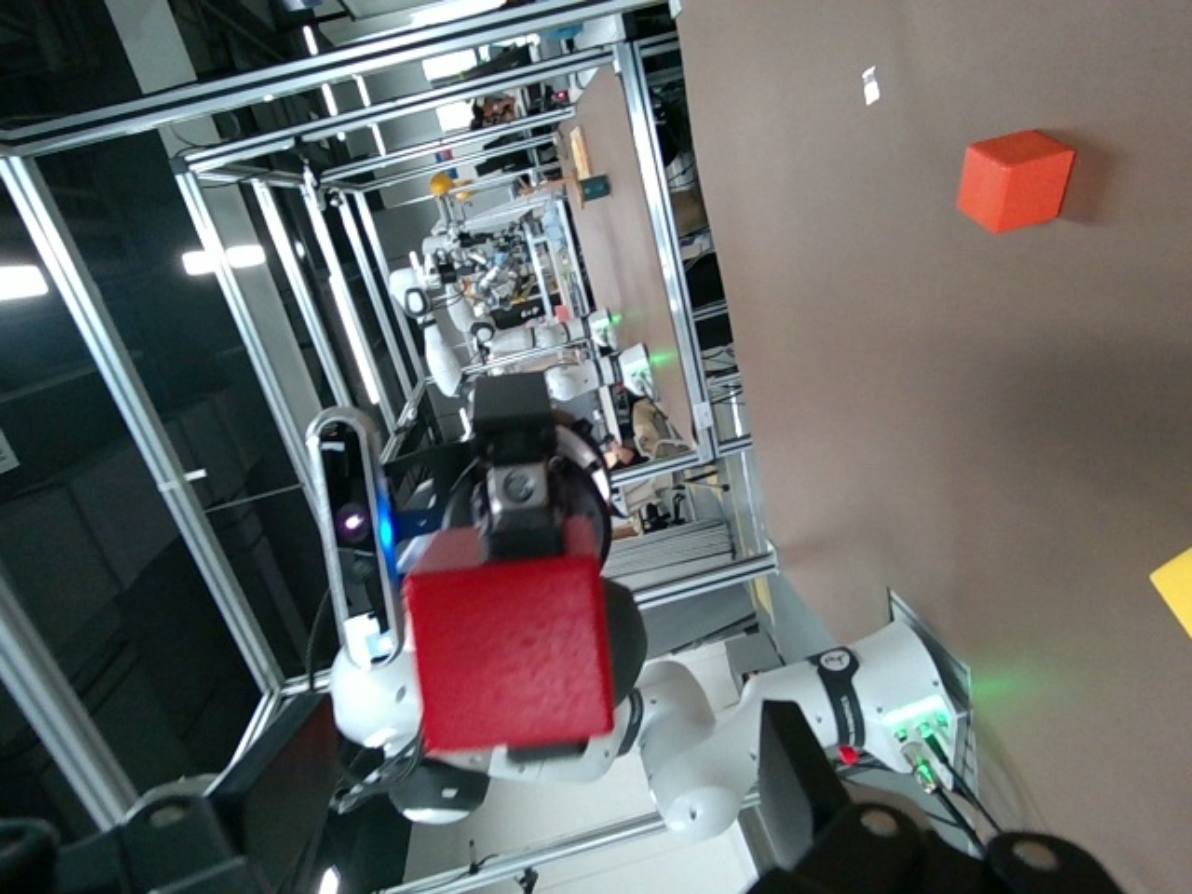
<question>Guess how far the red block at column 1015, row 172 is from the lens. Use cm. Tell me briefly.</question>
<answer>The camera sees the red block at column 1015, row 172 at a depth of 48.9cm.</answer>
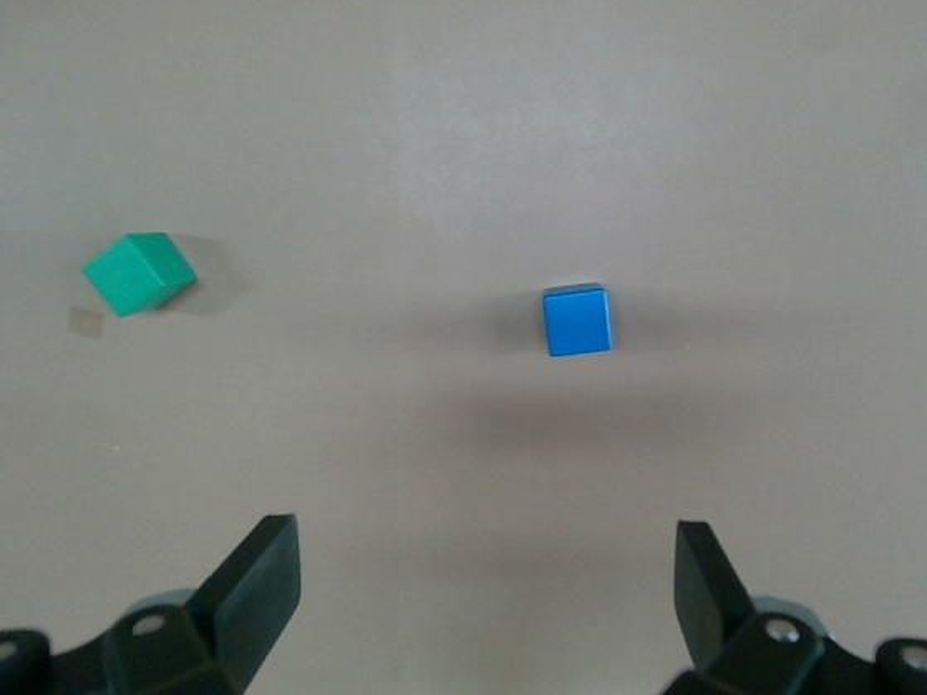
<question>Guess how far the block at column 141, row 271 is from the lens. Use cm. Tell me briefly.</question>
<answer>The camera sees the block at column 141, row 271 at a depth of 50.1cm.</answer>
